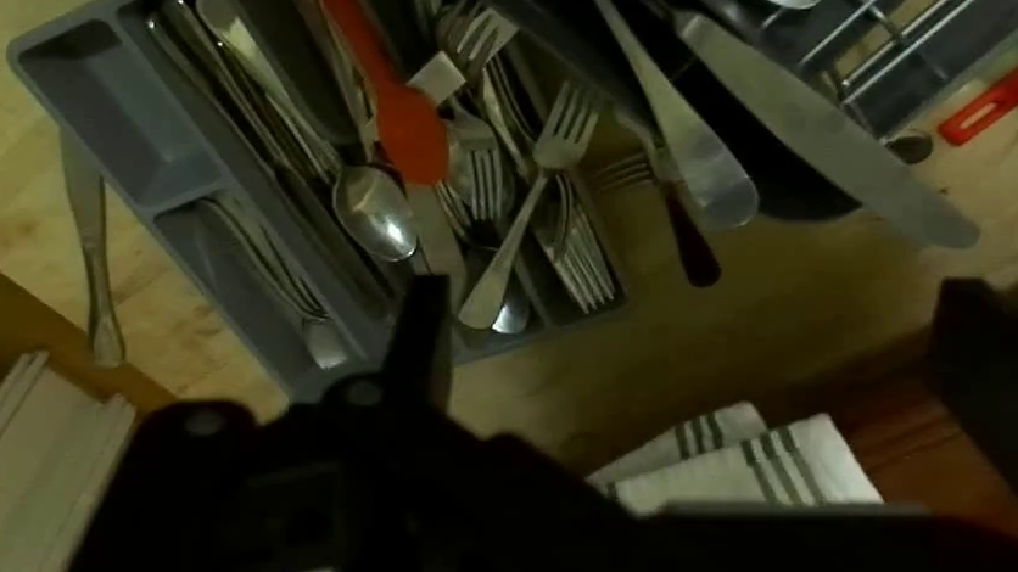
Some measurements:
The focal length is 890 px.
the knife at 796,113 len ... 143 mm
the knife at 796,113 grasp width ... 22 mm
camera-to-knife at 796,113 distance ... 335 mm
